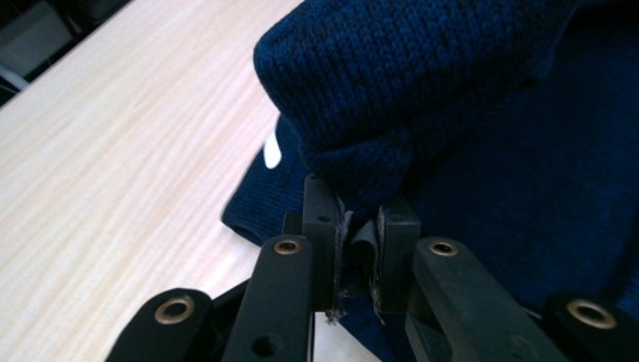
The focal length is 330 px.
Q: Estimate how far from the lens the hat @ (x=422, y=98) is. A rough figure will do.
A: 8 cm
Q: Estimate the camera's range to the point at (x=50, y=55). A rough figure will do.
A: 131 cm
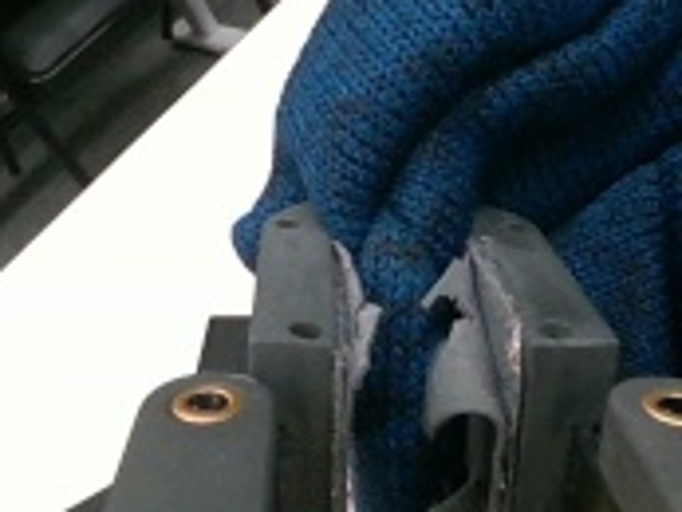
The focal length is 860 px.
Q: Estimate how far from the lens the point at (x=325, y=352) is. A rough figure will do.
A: 7 cm
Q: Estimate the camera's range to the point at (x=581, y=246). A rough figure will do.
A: 10 cm
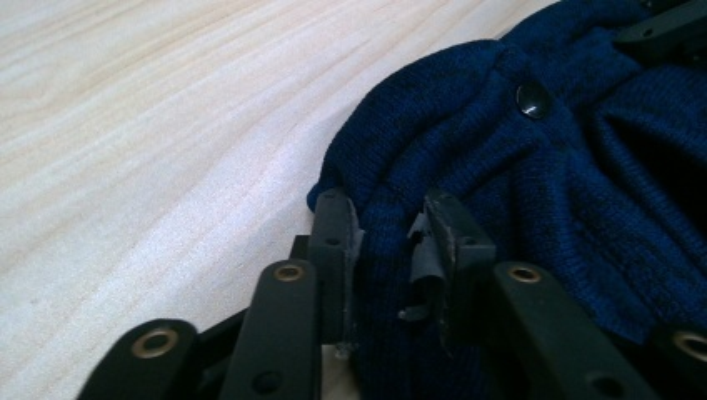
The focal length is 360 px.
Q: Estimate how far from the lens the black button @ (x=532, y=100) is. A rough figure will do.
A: 10 cm
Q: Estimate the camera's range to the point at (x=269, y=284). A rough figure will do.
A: 7 cm
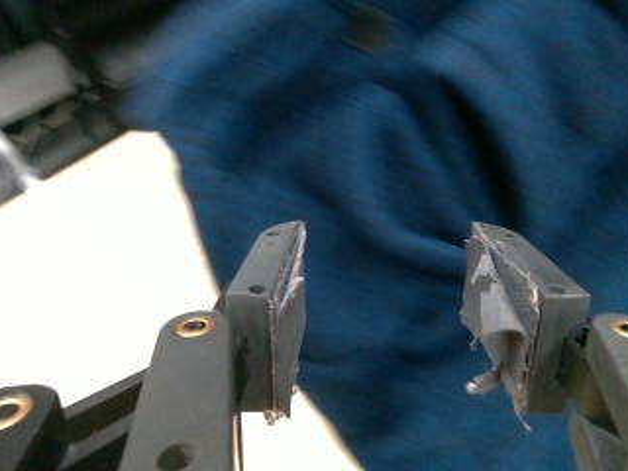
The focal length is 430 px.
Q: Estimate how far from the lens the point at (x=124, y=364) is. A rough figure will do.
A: 24 cm
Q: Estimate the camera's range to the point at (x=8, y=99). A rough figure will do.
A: 138 cm
